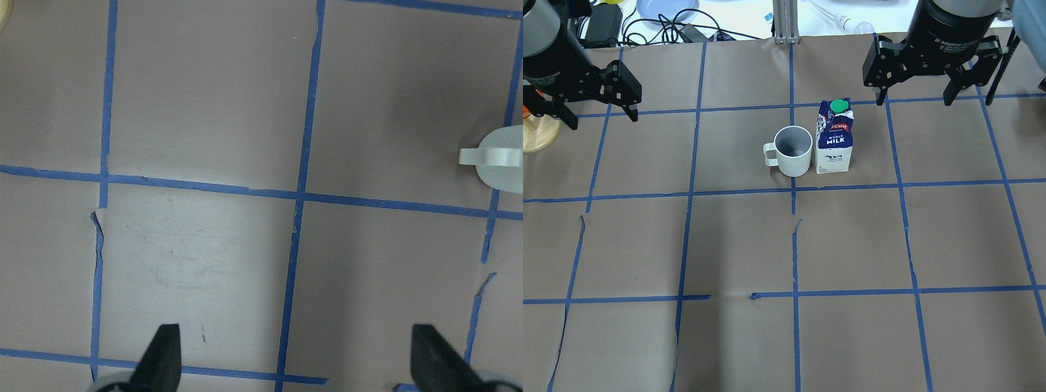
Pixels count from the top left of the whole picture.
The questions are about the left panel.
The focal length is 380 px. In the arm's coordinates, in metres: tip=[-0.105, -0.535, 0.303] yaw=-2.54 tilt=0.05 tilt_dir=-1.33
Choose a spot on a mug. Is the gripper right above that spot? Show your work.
Mug: at (503, 155)
Spot straight below the gripper: (271, 228)
Offset right in the picture ≈ 0.227 m
Offset up in the picture ≈ 0.080 m
Picture right, in the arm's axes = (cos(yaw), sin(yaw)) = (cos(-2.54), sin(-2.54)) = (-0.824, -0.566)
Picture up, in the arm's axes = (-sin(yaw), cos(yaw)) = (0.566, -0.824)
Move = offset right · picture right + offset up · picture up = 0.227 · (-0.824, -0.566) + 0.080 · (0.566, -0.824) = (-0.142, -0.194) m
New position = tip + move = (-0.105, -0.535) + (-0.142, -0.194) = (-0.247, -0.729) m
Length of the move = √((-0.142)² + (-0.194)²) = 0.240 m
Lined up (within 0.02 m)? 0.240 ≥ 0.02, so no
